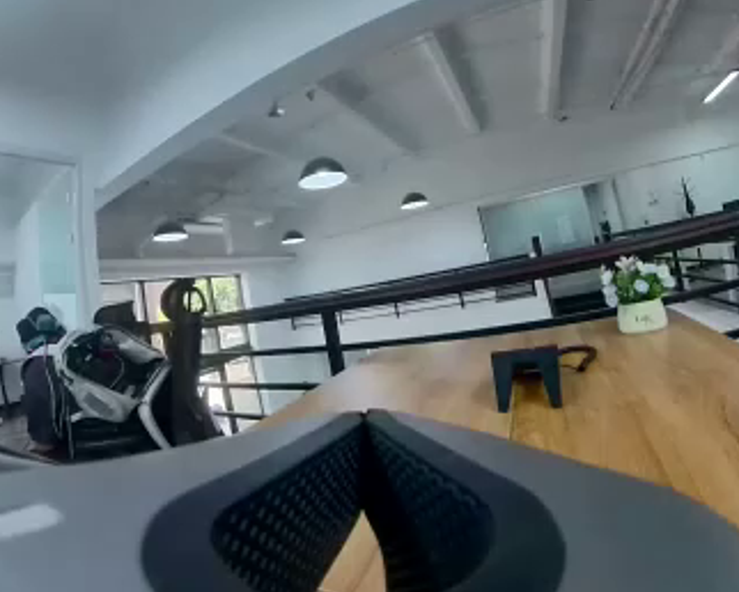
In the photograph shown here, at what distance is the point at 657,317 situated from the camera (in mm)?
739

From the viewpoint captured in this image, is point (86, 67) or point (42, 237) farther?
point (42, 237)

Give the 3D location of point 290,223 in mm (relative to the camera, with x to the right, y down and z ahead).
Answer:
(-1448, -1300, 6119)

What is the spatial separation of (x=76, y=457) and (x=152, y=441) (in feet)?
0.861

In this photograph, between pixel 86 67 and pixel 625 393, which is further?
pixel 86 67

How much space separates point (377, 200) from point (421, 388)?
5.167 metres

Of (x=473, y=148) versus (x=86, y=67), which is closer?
(x=86, y=67)

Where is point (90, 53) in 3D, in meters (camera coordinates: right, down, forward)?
(-2.080, -1.710, 1.749)

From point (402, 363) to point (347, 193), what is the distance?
16.985 feet

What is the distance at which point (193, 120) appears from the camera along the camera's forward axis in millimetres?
1764

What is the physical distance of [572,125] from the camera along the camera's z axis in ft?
14.238

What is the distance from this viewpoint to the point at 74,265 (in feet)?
7.143

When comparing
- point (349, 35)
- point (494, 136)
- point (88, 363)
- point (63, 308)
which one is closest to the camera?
point (88, 363)

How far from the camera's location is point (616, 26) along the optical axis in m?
2.507

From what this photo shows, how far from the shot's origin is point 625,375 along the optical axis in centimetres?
58.2

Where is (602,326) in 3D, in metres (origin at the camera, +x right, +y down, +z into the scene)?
(0.676, 0.106, 0.912)

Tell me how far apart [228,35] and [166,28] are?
71.6 centimetres

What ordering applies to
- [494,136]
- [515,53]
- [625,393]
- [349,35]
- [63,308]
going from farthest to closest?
[494,136] → [515,53] → [63,308] → [349,35] → [625,393]

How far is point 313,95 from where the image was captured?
3.374 meters

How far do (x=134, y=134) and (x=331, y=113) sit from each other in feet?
7.991

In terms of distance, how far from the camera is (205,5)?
1.607m

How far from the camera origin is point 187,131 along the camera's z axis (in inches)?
72.93

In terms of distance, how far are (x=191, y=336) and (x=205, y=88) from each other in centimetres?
145.8
